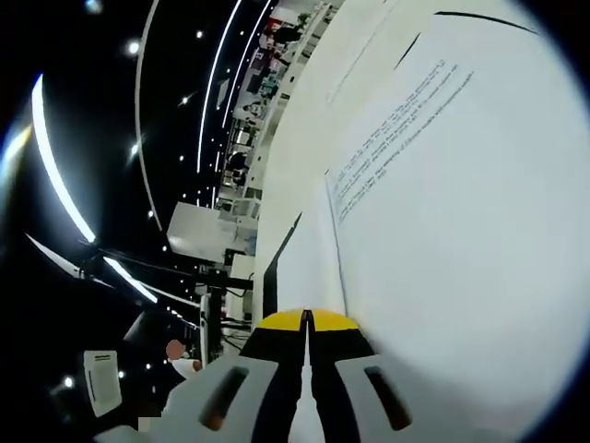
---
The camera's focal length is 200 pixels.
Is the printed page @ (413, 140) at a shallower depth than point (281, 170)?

yes

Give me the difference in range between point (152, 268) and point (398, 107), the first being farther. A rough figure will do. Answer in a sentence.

Depth-wise, point (152, 268) exceeds point (398, 107) by 37 centimeters.

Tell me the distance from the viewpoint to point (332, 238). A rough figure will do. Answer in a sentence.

The distance from the camera to point (332, 238) comes out to 14 centimeters.

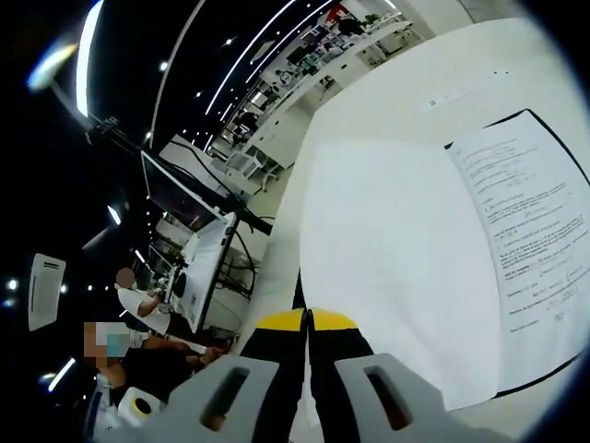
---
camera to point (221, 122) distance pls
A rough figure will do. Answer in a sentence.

Point (221, 122) has a depth from the camera of 466 centimeters.

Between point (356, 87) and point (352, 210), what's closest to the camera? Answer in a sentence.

Between point (356, 87) and point (352, 210), the one that comes first in depth is point (352, 210).

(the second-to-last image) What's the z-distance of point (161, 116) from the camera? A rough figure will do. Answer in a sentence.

The range from the camera to point (161, 116) is 254 centimeters.

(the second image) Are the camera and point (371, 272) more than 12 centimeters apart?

yes

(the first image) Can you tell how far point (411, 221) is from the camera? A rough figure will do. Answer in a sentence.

The distance between the lens and point (411, 221) is 8 centimeters.

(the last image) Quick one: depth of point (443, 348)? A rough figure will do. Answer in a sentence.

From where the picture was taken, point (443, 348) is about 11 centimeters away.

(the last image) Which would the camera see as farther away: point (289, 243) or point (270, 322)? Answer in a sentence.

Given point (289, 243) and point (270, 322), the farther one from the lens is point (289, 243).

